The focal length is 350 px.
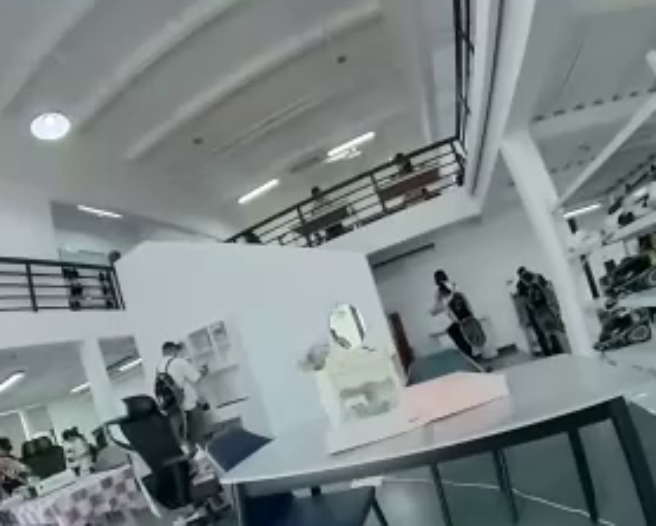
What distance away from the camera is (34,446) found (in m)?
2.727

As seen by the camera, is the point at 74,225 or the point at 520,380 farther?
the point at 74,225

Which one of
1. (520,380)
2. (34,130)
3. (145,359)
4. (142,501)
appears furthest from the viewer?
(145,359)

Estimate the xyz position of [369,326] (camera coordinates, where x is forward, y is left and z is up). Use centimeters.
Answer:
(430.2, -50.7, -75.9)

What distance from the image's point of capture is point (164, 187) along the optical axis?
815.5 centimetres

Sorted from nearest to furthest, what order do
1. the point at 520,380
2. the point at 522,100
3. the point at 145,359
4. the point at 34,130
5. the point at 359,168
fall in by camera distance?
the point at 520,380 → the point at 522,100 → the point at 34,130 → the point at 145,359 → the point at 359,168

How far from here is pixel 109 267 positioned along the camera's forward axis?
5.986m

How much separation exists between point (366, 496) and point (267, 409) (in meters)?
3.754

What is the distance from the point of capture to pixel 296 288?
4.682 metres

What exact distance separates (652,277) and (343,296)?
10.567 feet

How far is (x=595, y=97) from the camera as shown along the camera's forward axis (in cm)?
328.2

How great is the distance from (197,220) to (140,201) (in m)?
1.641

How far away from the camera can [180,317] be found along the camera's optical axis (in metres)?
5.188

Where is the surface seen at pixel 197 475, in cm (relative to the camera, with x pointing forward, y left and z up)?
(204.7, 91.7, -140.4)

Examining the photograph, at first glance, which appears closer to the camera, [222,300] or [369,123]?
[222,300]

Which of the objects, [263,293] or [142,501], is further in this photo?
[263,293]

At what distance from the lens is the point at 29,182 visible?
5136 millimetres

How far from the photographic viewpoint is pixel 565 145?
417.2 cm

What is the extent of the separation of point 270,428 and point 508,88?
4626 millimetres

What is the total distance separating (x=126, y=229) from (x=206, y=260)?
12.132ft

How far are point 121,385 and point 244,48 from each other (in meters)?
7.173

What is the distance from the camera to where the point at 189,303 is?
516.1 cm

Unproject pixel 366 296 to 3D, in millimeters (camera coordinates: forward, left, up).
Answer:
(4385, -477, -392)
